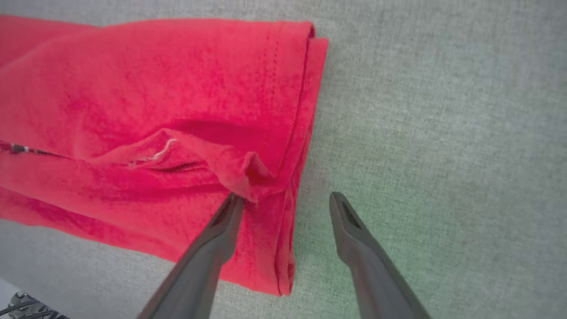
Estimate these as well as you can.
Q1. Between the spot at pixel (x=73, y=180) and the spot at pixel (x=471, y=169), how far is it (inches)? A rough figure will do. Say it as you would aloud.
A1. Eight inches

Q2. Camera-wise, the spot at pixel (x=73, y=180) or the spot at pixel (x=87, y=241), which is closer?
A2. The spot at pixel (x=73, y=180)

Q3. Guess how far the spot at pixel (x=87, y=198) is from the lens. Use inches. A rough figure will do. Say it as you would aloud.
A3. Five inches

Q4. I want to know how far the spot at pixel (x=447, y=209) is from the camera. Use inches. A rough figure will do. Say it as you would aloud.
A4. Four inches

